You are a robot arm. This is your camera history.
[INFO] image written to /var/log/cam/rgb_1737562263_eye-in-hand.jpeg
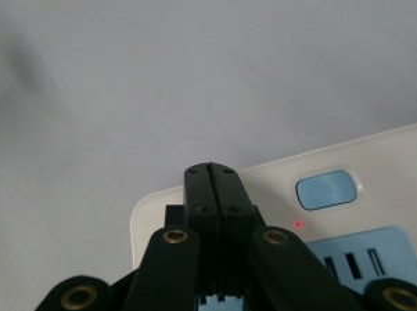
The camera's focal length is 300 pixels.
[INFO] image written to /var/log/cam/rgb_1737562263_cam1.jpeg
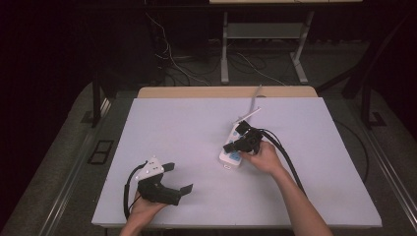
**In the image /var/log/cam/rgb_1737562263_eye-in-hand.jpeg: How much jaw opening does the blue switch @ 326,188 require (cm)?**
1 cm.

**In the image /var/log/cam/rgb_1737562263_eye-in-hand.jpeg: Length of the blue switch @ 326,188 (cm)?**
2 cm.

